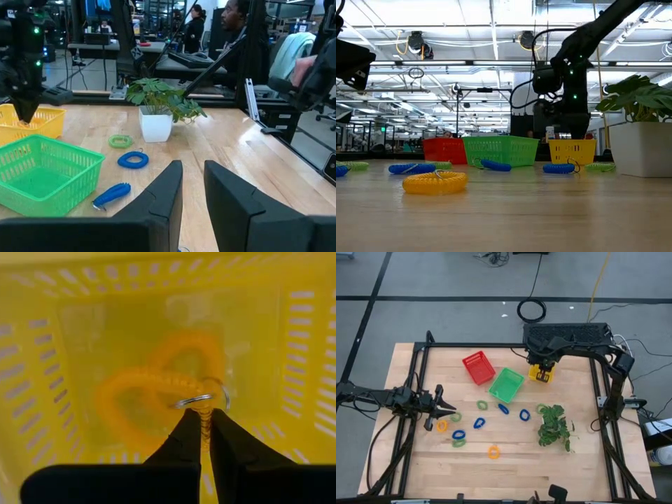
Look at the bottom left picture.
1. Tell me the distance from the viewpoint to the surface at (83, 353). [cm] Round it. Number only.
12
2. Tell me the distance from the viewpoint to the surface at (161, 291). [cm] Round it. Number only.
11
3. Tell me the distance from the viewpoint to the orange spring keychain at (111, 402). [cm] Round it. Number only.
12
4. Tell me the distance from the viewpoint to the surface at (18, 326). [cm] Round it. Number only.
9
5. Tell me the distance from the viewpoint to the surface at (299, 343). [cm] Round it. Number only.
12
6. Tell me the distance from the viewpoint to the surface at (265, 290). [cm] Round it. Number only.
12
